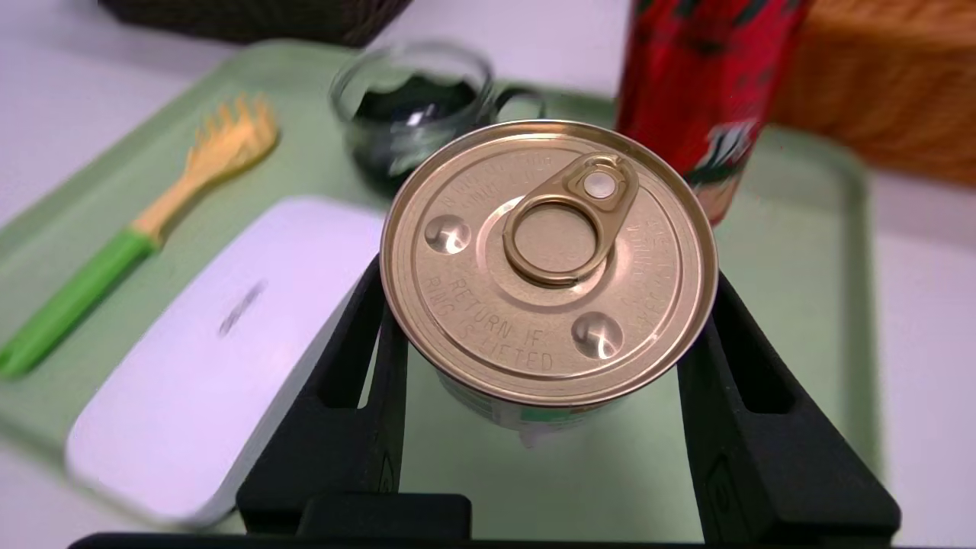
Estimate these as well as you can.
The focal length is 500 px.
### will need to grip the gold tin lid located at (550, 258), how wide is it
67 mm.

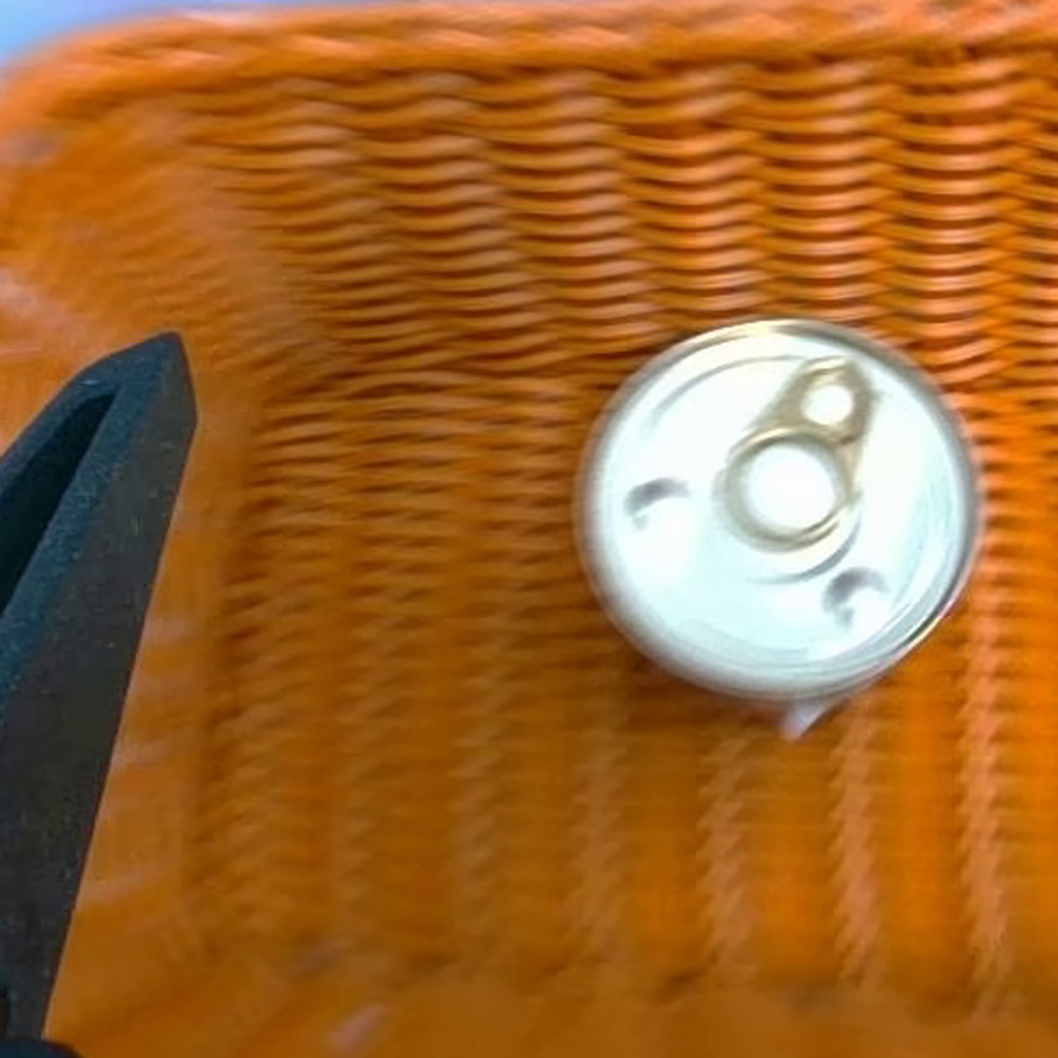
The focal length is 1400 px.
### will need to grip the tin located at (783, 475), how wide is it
70 mm.

